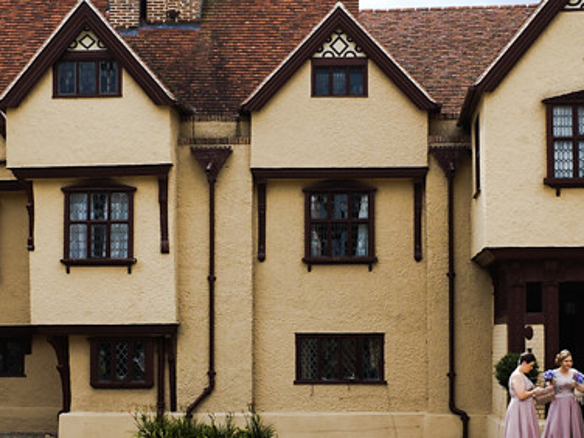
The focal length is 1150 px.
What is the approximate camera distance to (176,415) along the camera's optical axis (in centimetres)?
2544

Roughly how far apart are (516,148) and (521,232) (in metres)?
1.70

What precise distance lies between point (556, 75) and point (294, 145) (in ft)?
19.8

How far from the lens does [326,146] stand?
2591cm

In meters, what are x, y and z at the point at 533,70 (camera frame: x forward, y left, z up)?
(23.24, -4.84, 2.97)

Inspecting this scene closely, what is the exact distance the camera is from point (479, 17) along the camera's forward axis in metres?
29.6

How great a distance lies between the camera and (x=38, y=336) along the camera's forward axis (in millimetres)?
27898

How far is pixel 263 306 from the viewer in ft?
85.5

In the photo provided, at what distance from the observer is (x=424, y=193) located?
85.6 feet

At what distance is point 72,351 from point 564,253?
429 inches

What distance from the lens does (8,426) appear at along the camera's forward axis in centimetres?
2790

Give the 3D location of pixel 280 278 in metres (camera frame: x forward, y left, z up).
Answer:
(26.10, 0.27, -1.36)

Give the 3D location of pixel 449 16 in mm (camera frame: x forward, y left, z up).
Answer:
(29675, -4030, 5182)

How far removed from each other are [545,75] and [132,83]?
8832 millimetres

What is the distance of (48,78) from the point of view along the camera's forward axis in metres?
25.5

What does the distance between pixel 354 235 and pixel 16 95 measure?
8166 mm

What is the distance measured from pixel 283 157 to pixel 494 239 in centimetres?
555

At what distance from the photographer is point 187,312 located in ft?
84.9
